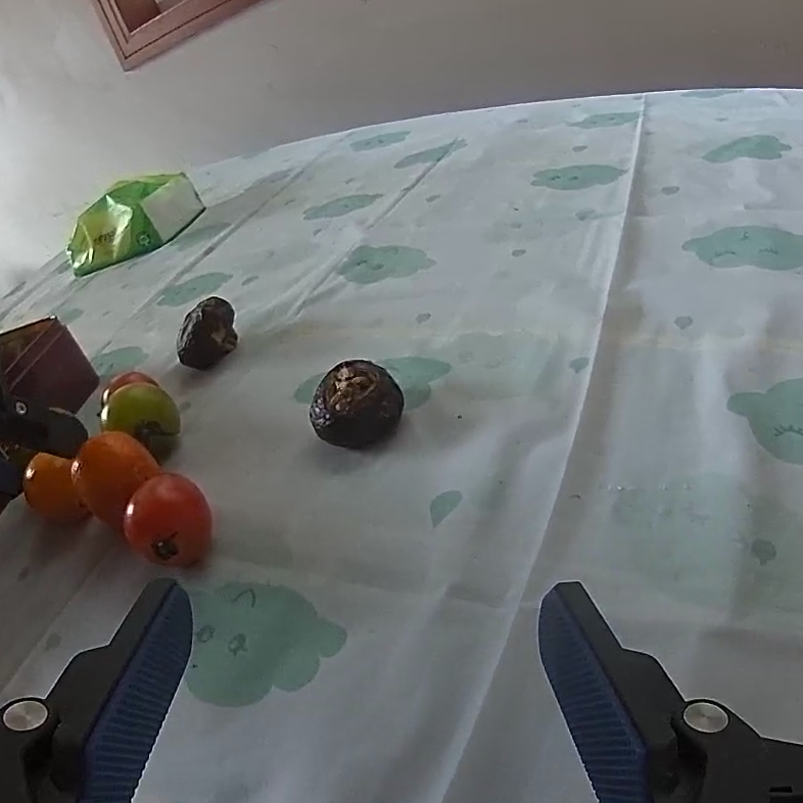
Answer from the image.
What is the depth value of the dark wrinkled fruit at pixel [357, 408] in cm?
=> ~23.0 centimeters
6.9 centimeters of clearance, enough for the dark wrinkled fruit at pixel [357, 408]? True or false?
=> true
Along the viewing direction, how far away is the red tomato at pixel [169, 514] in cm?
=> ~20.7 centimeters
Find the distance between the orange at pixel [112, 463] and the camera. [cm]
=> ~22.7 centimeters
